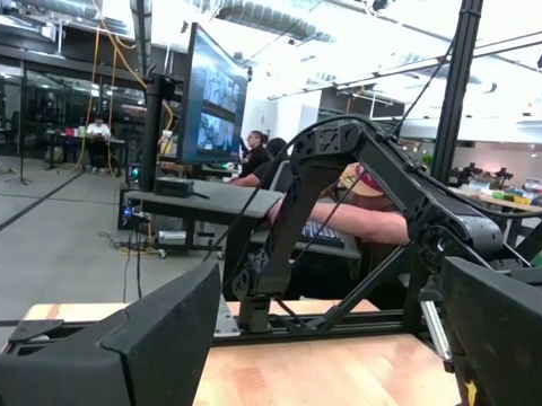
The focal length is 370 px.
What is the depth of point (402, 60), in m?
5.27
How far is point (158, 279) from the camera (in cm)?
302.3
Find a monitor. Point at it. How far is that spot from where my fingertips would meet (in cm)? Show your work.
Where the fingertips would meet: at (327, 269), depth ~ 11.0 cm
Monitor: at (215, 84), depth ~ 129.5 cm
Forward = object depth - fingertip depth = 129.5 - 11.0 = 118.5 cm
Right of the fingertips ~ -29.0 cm
Down from the fingertips ~ -45.4 cm
Distance = sqrt(forward**2 + right**2 + down**2) = sqrt(118.5**2 + (-29.0)**2 + (-45.4)**2) = 130.2 cm
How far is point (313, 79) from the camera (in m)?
5.57
